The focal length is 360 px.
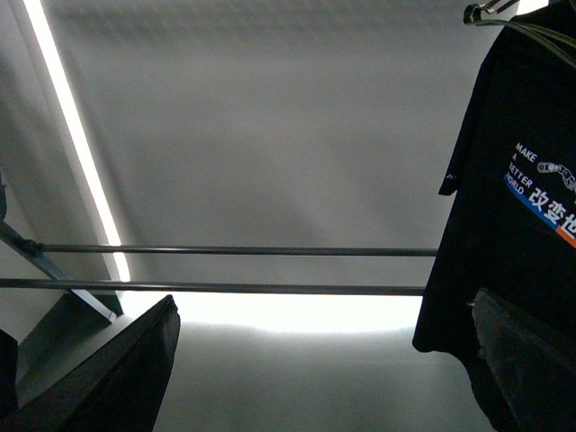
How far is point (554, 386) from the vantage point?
0.073m

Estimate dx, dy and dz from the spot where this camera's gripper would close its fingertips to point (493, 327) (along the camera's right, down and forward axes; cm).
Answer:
(4.4, 0.4, -1.1)

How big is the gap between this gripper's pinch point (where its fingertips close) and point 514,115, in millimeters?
658

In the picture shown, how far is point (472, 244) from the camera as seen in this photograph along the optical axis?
742mm

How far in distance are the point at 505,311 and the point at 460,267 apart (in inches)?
30.25

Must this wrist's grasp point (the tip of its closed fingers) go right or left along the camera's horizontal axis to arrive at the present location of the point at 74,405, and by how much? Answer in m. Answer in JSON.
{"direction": "left", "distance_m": 0.044}

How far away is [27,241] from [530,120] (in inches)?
53.03

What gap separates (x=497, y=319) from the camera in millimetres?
88

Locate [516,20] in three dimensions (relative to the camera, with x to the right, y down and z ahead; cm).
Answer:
(33.1, -29.2, 51.7)

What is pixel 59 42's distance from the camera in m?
1.160

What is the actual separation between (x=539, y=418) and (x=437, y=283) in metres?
0.801

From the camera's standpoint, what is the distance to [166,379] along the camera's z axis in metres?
0.091

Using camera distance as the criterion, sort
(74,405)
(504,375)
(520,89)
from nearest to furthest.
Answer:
1. (74,405)
2. (504,375)
3. (520,89)

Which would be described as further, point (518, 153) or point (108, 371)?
point (518, 153)

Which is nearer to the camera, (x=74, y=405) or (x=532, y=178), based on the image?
(x=74, y=405)

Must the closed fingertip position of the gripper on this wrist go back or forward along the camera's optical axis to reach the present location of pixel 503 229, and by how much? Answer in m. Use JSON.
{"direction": "forward", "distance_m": 0.573}

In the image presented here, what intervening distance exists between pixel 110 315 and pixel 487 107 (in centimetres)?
177.5

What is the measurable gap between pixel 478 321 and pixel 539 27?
53.9cm

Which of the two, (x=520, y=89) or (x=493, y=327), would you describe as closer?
(x=493, y=327)

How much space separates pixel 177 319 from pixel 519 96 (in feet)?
2.221

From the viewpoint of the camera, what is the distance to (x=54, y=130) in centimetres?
127.1

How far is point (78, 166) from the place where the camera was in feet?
4.324

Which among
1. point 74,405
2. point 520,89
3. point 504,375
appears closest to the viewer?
point 74,405

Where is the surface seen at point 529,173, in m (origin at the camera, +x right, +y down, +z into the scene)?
(0.402, -0.079, 0.591)

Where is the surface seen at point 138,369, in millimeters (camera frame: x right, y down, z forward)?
(-32, 32, 77)

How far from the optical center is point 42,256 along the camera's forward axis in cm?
120.8

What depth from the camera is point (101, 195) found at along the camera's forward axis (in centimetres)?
144.5
